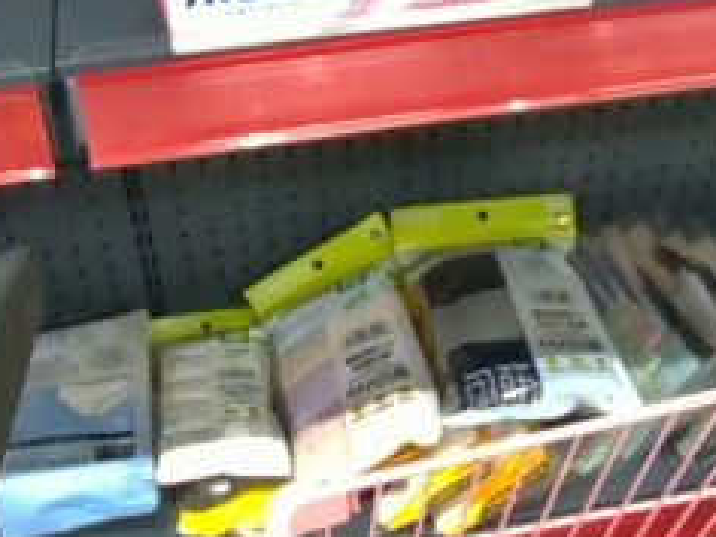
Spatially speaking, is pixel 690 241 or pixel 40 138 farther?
pixel 690 241

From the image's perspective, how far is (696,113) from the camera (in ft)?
2.940

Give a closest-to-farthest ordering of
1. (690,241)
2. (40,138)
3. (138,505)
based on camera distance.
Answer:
1. (40,138)
2. (138,505)
3. (690,241)

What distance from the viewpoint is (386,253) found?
837 millimetres

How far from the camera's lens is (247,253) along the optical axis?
87.8 centimetres

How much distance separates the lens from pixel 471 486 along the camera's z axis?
70.7 cm

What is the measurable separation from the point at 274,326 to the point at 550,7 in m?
0.454

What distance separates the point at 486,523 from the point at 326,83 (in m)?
0.422

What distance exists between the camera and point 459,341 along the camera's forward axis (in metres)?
0.764

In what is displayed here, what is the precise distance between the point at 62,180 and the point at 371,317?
0.267 m

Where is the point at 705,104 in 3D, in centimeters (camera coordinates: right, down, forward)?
(30.6, -14.3, 89.4)

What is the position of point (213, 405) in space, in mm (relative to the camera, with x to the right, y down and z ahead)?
(-111, 107, 780)

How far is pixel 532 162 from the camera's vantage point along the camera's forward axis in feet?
2.920

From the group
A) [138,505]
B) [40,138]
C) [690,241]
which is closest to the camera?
[40,138]

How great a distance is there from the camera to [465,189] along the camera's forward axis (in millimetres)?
889

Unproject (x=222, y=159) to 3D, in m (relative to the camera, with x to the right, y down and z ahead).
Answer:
(-0.107, -0.087, 0.815)

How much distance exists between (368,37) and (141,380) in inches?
17.44

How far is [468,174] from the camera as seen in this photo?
0.881m

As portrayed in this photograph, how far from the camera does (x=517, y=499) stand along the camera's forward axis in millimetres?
737

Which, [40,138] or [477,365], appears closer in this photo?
[40,138]

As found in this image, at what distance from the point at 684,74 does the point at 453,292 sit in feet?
1.187

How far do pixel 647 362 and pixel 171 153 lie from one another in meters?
0.503
